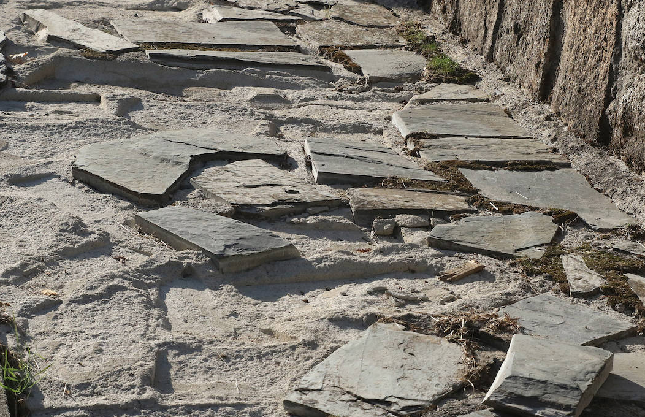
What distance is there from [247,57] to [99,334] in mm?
2755

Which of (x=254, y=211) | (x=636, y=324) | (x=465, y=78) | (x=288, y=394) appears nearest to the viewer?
(x=288, y=394)

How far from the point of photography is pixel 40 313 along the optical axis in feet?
7.82

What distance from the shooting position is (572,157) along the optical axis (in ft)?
12.4

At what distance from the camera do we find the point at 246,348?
2.32 meters

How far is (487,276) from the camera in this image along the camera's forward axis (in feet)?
9.14

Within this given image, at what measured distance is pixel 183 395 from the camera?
2.12m

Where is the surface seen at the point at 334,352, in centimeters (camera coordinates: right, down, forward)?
(3, 41, 229)

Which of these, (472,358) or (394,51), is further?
(394,51)

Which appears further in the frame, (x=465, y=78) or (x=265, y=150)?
(x=465, y=78)

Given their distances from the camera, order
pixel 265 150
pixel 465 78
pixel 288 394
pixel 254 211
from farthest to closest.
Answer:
pixel 465 78 → pixel 265 150 → pixel 254 211 → pixel 288 394

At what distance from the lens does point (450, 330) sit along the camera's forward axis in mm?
2403

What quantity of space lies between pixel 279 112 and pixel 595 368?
97.5 inches

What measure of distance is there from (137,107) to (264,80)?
0.81m

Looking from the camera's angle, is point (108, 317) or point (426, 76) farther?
point (426, 76)

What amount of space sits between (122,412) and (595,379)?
120 centimetres

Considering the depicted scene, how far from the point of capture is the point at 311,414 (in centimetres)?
206

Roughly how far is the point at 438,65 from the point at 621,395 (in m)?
3.02

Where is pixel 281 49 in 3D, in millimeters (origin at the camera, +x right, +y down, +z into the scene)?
(-254, -987, 5002)

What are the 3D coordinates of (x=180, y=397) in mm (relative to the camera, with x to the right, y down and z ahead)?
(-375, 498, 2112)

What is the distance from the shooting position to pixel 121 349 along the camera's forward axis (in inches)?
88.2

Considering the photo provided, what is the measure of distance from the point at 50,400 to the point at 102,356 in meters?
0.21

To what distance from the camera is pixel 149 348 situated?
2.25 metres
